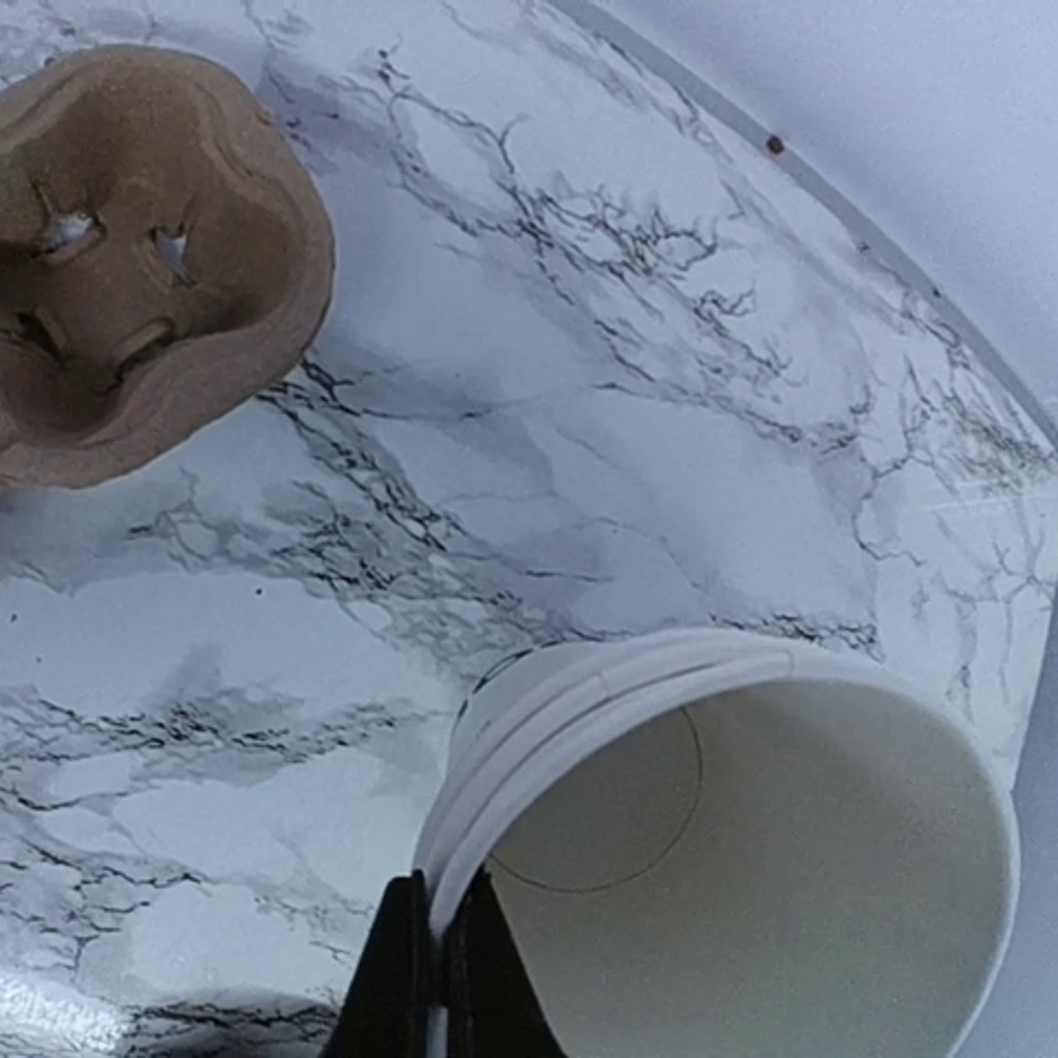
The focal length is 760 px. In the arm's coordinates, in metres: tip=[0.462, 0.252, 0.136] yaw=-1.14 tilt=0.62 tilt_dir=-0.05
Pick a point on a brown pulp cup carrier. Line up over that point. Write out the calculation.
Brown pulp cup carrier: at (95, 265)
Going straight down, the gripper lands at: (295, 741)
Error right in the picture: about -0.061 m
Error up in the picture: about 0.136 m
Picture right, in the arm's axes = (cos(yaw), sin(yaw)) = (cos(-1.14), sin(-1.14)) = (0.418, -0.909)
Picture up, in the arm's axes = (-sin(yaw), cos(yaw)) = (0.909, 0.418)
Move = error right * picture right + error up * picture up = -0.061 * (0.418, -0.909) + 0.136 * (0.909, 0.418) = (0.098, 0.112) m
Target = tip + move = (0.462, 0.252) + (0.098, 0.112) = (0.560, 0.364) m
Distance to move = sqrt(0.098^2 + 0.112^2) = 0.149 m
Lined up already (within 0.02 m)? 0.149 >= 0.02, so no
